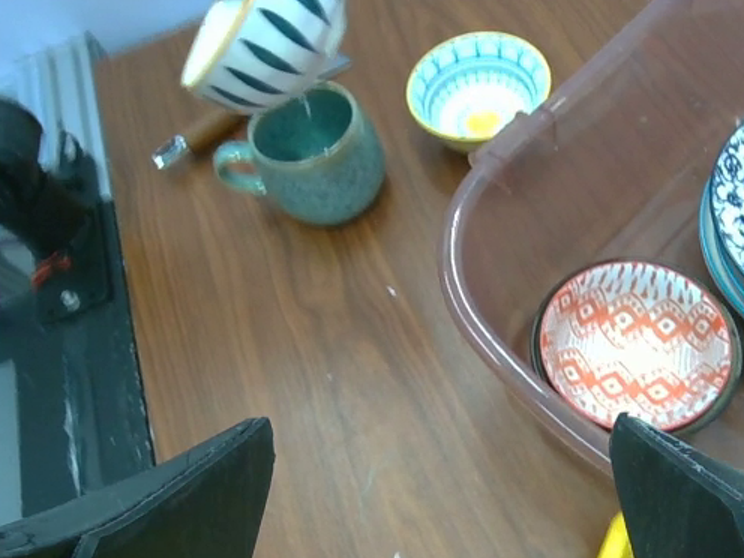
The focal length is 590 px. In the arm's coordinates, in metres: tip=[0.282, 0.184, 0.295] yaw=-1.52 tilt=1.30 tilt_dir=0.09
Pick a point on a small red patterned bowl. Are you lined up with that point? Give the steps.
Small red patterned bowl: pixel (635, 341)
Where the gripper would land if it went straight down: (497, 550)
Error right in the image ≈ 0.103 m
Error up in the image ≈ 0.138 m
Image right, in the arm's axes = (cos(yaw), sin(yaw)) = (cos(-1.52), sin(-1.52)) = (0.051, -0.999)
Image up, in the arm's axes = (-sin(yaw), cos(yaw)) = (0.999, 0.051)
Move = error right · image right + error up · image up = 0.103 · (0.051, -0.999) + 0.138 · (0.999, 0.051) = (0.143, -0.096) m
Target = tip + move = (0.282, 0.184) + (0.143, -0.096) = (0.425, 0.088) m
Distance to move = √(0.143² + (-0.096)²) = 0.172 m
Lined up (within 0.02 m)? 0.172 ≥ 0.02, so no
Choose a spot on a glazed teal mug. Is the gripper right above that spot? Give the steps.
Glazed teal mug: pixel (311, 177)
Where the gripper would land if it went straight down: (497, 550)
Error right in the image ≈ -0.132 m
Error up in the image ≈ 0.274 m
Image right, in the arm's axes = (cos(yaw), sin(yaw)) = (cos(-1.52), sin(-1.52)) = (0.051, -0.999)
Image up, in the arm's axes = (-sin(yaw), cos(yaw)) = (0.999, 0.051)
Move = error right · image right + error up · image up = -0.132 · (0.051, -0.999) + 0.274 · (0.999, 0.051) = (0.267, 0.146) m
Target = tip + move = (0.282, 0.184) + (0.267, 0.146) = (0.549, 0.330) m
Distance to move = √(0.267² + 0.146²) = 0.304 m
Lined up (within 0.02 m)? 0.304 ≥ 0.02, so no
